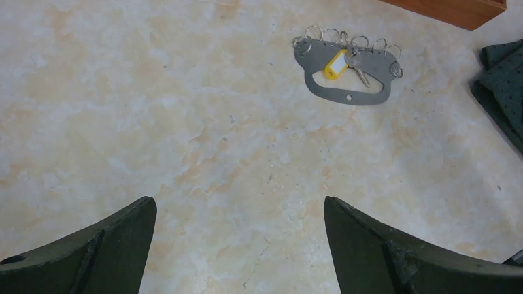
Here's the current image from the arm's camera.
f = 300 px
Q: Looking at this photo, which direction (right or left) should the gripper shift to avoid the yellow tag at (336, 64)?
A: left
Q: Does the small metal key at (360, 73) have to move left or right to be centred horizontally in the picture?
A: left
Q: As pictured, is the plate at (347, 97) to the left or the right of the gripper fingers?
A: right
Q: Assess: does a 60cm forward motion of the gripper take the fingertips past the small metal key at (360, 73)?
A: yep
